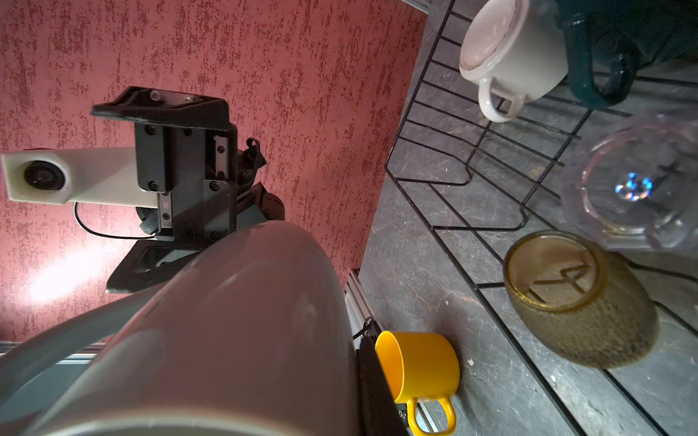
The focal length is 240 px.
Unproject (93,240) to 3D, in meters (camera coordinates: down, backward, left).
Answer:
(0.065, -0.588, 0.604)

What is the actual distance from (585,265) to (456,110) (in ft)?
1.199

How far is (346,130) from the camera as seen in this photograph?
2.214 ft

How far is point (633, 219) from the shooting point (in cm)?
12.5

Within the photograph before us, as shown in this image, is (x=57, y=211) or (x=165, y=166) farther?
(x=57, y=211)

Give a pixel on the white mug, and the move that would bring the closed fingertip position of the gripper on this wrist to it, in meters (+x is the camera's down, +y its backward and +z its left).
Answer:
(517, 56), offset (-0.190, -0.140, -0.167)

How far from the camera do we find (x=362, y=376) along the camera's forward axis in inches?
2.68

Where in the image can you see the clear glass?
[634,181]

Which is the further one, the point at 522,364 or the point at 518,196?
the point at 518,196

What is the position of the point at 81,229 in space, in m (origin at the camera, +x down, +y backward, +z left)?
(0.039, -0.576, 0.621)

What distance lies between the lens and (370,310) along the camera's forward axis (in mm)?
613

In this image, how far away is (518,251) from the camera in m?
0.164

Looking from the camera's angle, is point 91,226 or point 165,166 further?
point 91,226

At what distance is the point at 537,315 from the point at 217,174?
0.808 ft

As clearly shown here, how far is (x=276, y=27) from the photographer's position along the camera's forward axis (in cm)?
57.2

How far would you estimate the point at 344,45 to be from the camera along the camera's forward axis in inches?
24.40

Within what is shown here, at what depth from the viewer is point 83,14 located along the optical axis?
0.484 meters

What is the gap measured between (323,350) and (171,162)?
200mm

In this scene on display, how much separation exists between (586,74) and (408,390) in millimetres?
345
